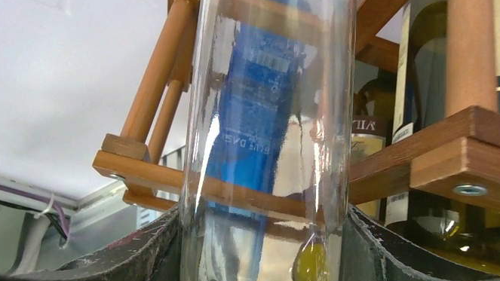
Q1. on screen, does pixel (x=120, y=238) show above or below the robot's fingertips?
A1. below

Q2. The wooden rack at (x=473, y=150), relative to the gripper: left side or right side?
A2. right

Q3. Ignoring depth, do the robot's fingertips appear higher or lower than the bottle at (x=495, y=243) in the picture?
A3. higher

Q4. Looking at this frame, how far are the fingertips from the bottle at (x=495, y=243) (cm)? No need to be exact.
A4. roughly 9 cm

